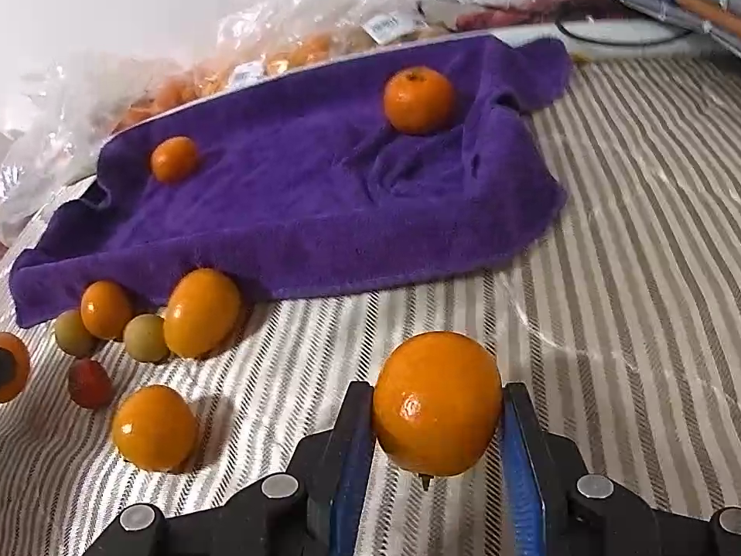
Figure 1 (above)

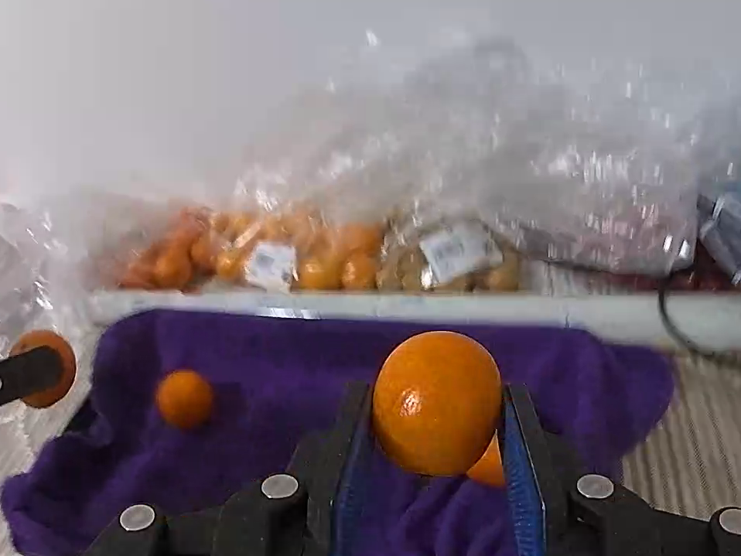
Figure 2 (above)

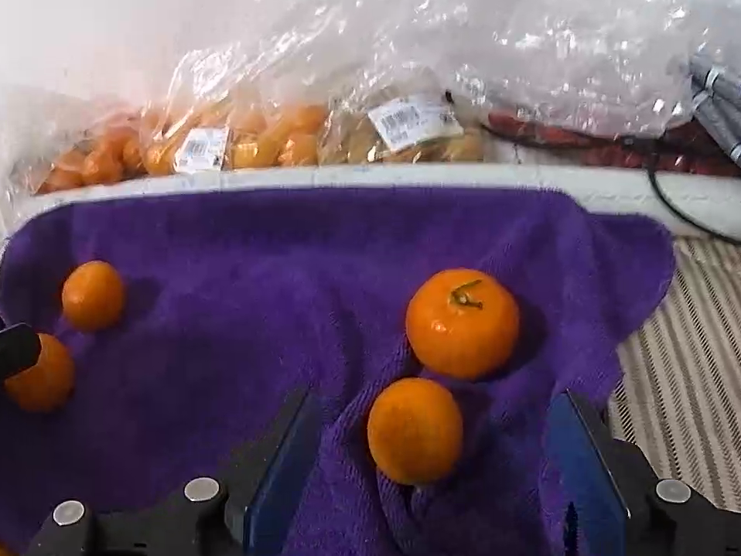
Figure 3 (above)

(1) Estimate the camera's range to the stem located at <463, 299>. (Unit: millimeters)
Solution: 168
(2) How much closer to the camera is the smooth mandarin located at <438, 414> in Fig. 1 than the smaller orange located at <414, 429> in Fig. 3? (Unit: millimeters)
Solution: 42
